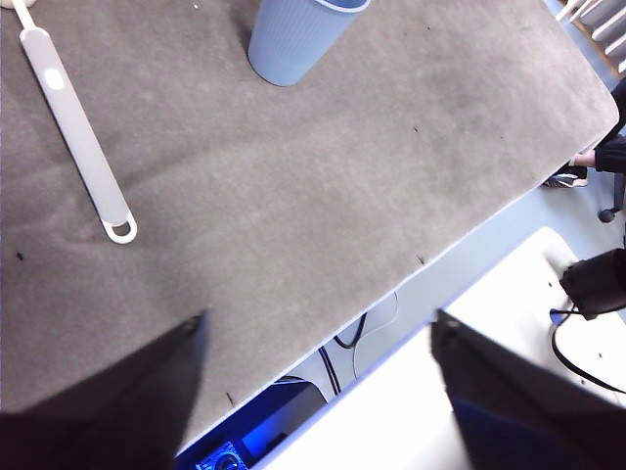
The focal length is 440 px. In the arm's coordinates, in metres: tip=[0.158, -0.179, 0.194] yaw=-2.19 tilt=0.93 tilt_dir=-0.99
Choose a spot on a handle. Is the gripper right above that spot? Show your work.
Handle: pixel (70, 117)
Spot straight below the gripper: (189, 403)
Gap right in the picture ≈ -0.108 m
Gap up in the picture ≈ 0.176 m
Picture right, in the arm's axes = (cos(yaw), sin(yaw)) = (cos(-2.19), sin(-2.19)) = (-0.580, -0.814)
Picture up, in the arm's axes = (-sin(yaw), cos(yaw)) = (0.814, -0.580)
Move = gap right × picture right + gap up × picture up = -0.108 × (-0.580, -0.814) + 0.176 × (0.814, -0.580) = (0.206, -0.014) m
Target = tip + move = (0.158, -0.179) + (0.206, -0.014) = (0.364, -0.193) m
Distance to move = √(0.206² + (-0.014)²) = 0.206 m
Lined up (within 0.02 m)? 0.206 ≥ 0.02, so no
